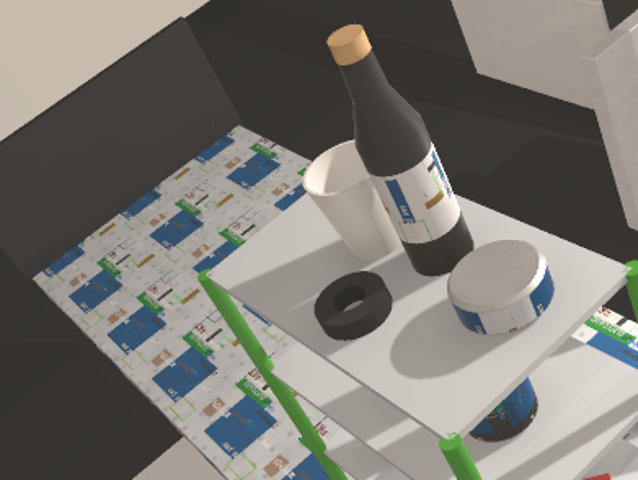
Between point column 629, row 108 and the can at column 501, row 286, the one that lies farther from the camera is point column 629, row 108.
In camera coordinates, point column 111, row 142 has a depth of 249.5 cm.
The depth at the bottle at column 400, row 160 is 86.9 cm.
The estimated depth of point column 256, row 297 from the camera is 102.9 cm.
Looking at point column 97, row 248 and point column 542, row 366, what sits nearer the lens is point column 542, row 366.
The camera is separated from point column 261, row 402 by 183.2 cm.
Point column 485, row 355 is at a depth of 84.0 cm.
Straight-line distance, point column 111, row 142 to the can at column 501, row 286: 178.4 cm.
